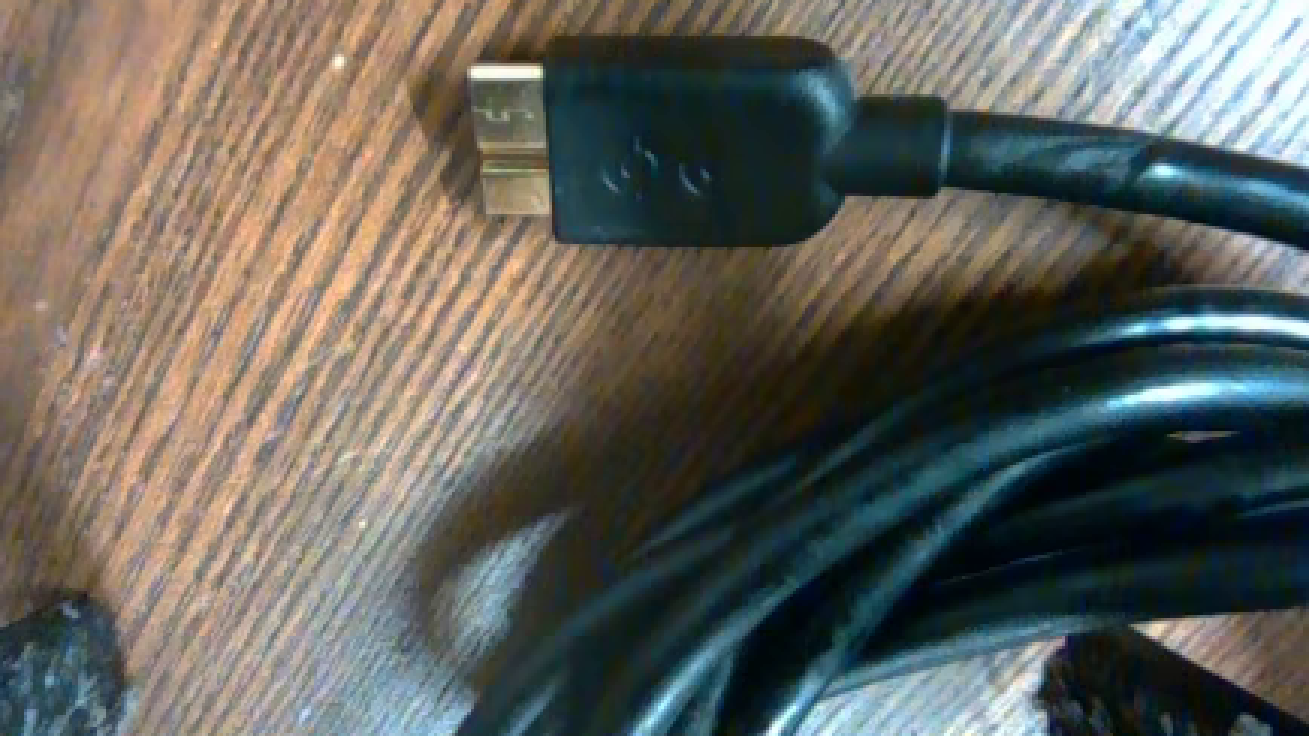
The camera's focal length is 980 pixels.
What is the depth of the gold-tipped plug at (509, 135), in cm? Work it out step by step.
Actual span ≈ 1.2 cm
Edges: (504, 65), (516, 216)
Apparent span = √((516 − 504)² + (216 − 65)²) = 151 px
Distance from the camera = focal length × actual span / apparent span = 980 × 1.2 / 151 = 7.8 cm
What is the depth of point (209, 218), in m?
0.082
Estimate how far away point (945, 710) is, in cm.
10.8
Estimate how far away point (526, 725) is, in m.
0.089
